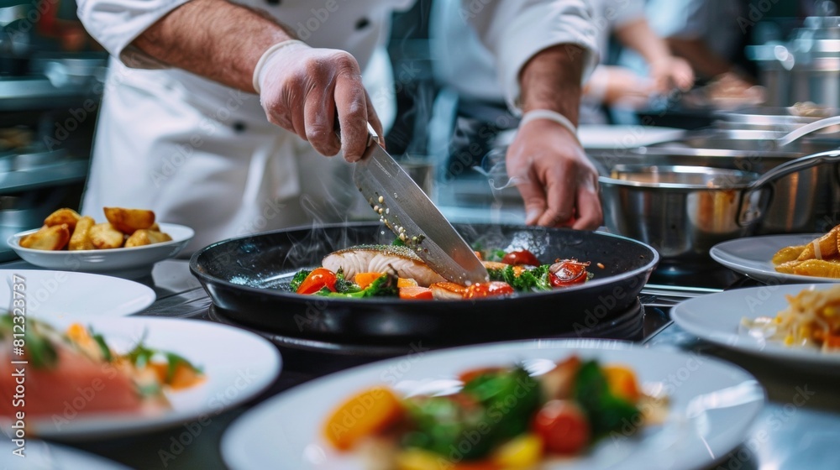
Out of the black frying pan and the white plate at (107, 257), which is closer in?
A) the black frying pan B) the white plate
A) the black frying pan
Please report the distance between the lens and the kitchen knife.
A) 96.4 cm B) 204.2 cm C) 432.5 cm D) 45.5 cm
A) 96.4 cm
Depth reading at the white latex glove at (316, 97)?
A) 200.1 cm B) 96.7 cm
B) 96.7 cm
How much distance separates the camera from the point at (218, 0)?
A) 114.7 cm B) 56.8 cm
A) 114.7 cm
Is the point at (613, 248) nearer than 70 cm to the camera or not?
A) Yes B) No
B) No
